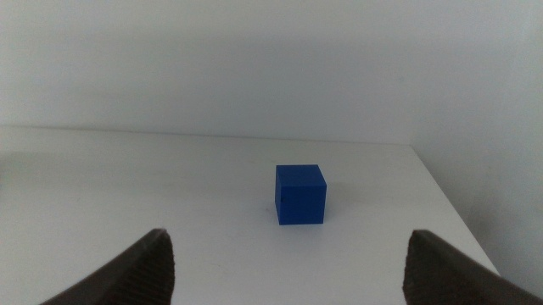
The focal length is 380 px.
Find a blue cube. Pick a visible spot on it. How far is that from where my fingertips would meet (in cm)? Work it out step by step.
Where the fingertips would meet: pixel (289, 257), depth ≈ 11.9 cm
Blue cube: pixel (300, 194), depth ≈ 41.4 cm
Forward = object depth − fingertip depth = 41.4 − 11.9 = 29.5 cm
Right of the fingertips ≈ 3.1 cm
Down from the fingertips ≈ 1.1 cm
Distance = √(forward² + right² + down²) = √(29.5² + 3.1² + 1.1²) = 29.7 cm
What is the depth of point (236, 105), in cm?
64.9
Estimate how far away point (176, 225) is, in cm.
42.4
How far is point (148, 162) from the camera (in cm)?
57.2
